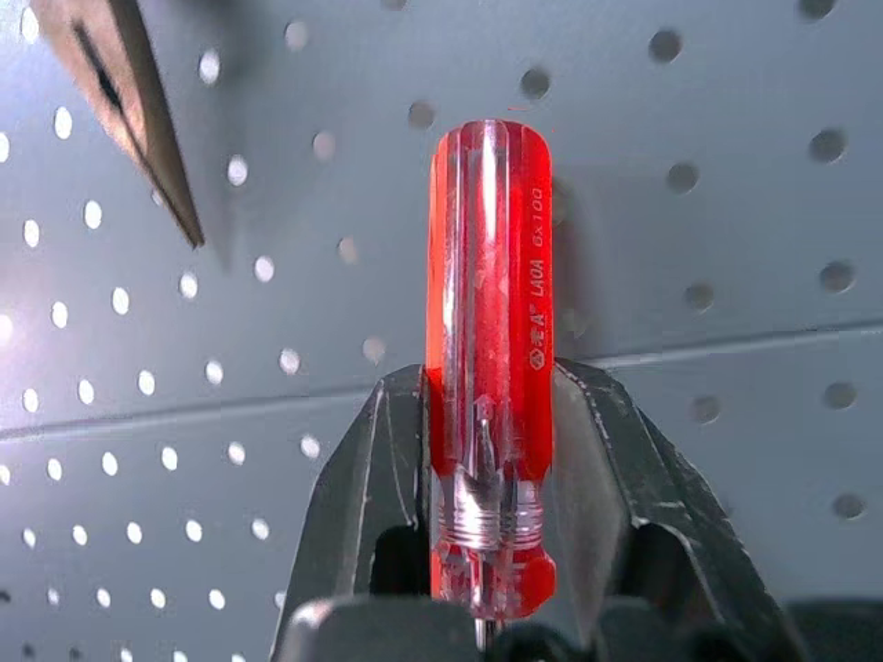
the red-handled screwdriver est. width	2.3 cm.
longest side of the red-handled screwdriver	9.1 cm.
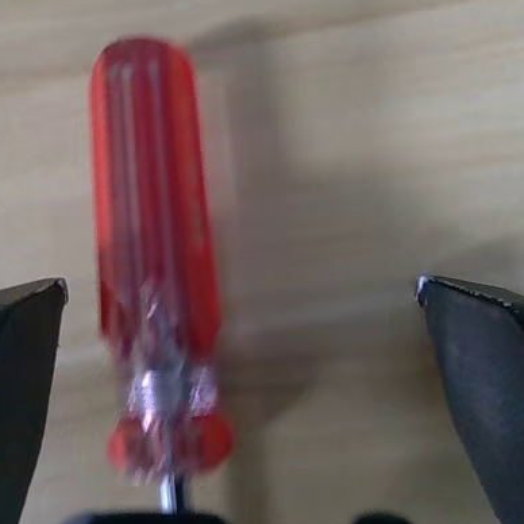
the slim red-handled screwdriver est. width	2.3 cm.
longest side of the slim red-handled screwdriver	8.7 cm.
